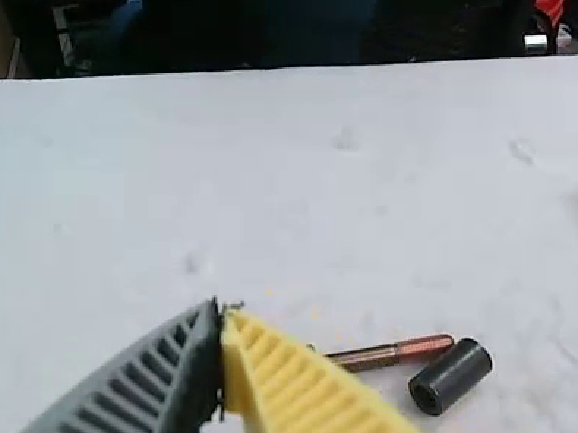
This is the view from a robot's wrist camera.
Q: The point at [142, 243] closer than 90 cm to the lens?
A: Yes.
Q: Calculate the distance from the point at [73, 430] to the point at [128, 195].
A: Around 32.1 cm, point to point.
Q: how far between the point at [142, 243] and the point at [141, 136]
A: I get 11.2 cm.
